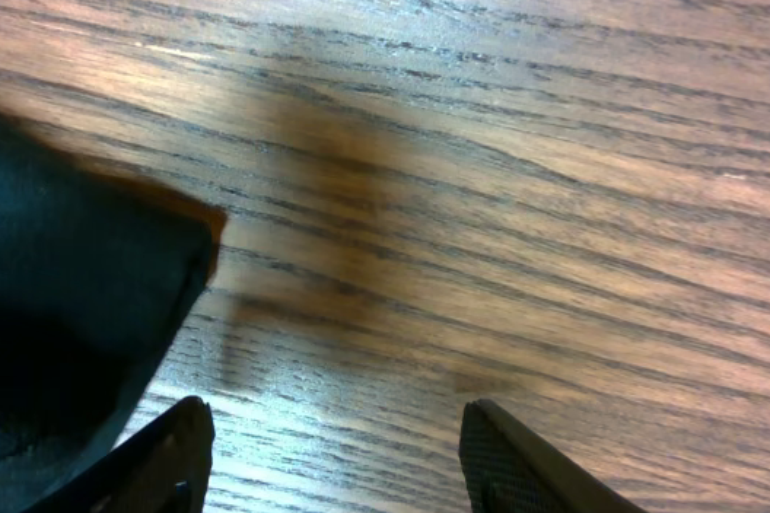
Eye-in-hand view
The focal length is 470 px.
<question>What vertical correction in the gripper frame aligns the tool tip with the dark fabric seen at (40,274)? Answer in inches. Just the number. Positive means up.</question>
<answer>1</answer>
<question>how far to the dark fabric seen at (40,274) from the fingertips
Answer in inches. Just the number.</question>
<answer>3</answer>
